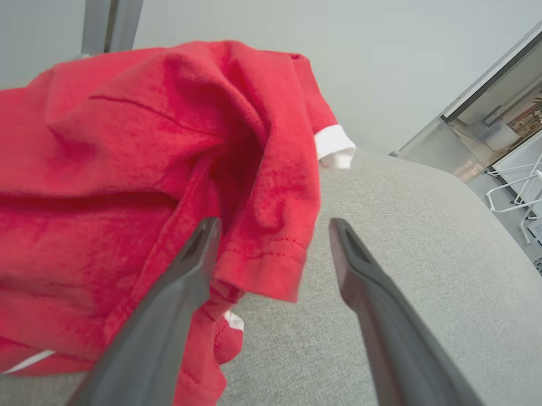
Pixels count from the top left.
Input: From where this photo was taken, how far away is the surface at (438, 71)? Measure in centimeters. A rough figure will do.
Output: Approx. 82 cm.
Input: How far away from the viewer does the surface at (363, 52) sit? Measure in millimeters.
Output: Approx. 694 mm.
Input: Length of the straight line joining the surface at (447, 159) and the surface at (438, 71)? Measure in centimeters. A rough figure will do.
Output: Approx. 185 cm.
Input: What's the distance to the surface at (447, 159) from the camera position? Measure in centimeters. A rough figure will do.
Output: Approx. 238 cm.
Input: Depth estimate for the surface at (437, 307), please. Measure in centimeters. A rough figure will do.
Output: Approx. 28 cm.
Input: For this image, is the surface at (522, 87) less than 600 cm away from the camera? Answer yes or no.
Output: Yes.
